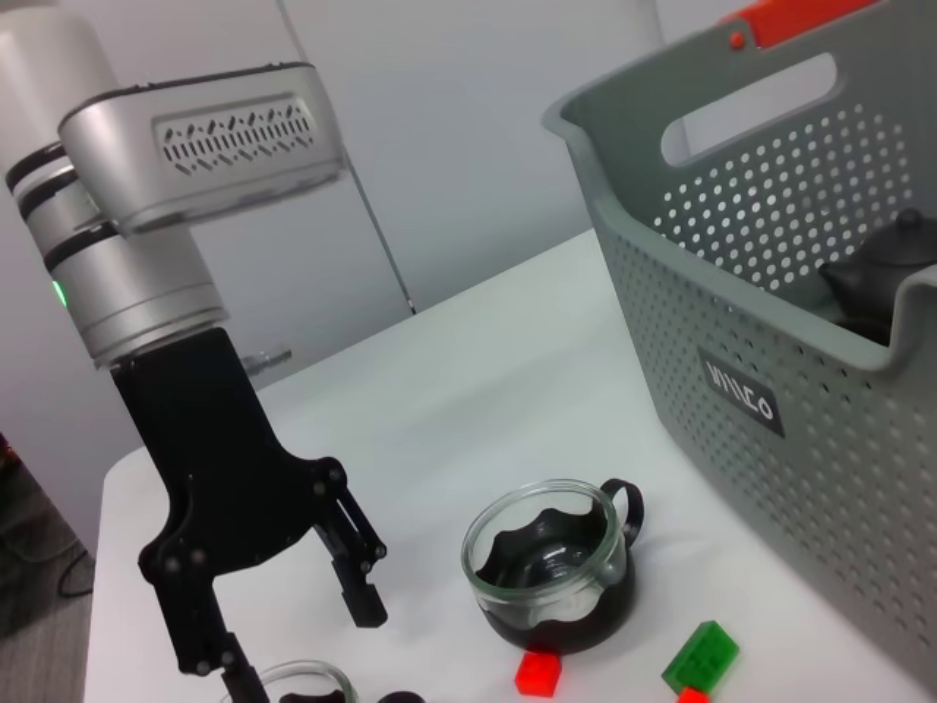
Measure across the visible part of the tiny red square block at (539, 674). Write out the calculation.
Actual size: about 1.8 cm
Edges: (517, 672), (558, 677)
Apparent size = sqrt((558 - 517)^2 + (677 - 672)^2) = 41 px
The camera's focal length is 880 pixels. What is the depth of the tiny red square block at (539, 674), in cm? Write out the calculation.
Distance from the camera = focal length * actual size / apparent size = 880 * 1.8 / 41 = 38.6 cm
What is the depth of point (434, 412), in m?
0.622
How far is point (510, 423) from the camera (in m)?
0.576
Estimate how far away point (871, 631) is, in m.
0.342
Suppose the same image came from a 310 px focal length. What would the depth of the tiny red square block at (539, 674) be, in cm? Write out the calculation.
Distance from the camera = focal length * actual size / apparent size = 310 * 1.8 / 41 = 13.6 cm
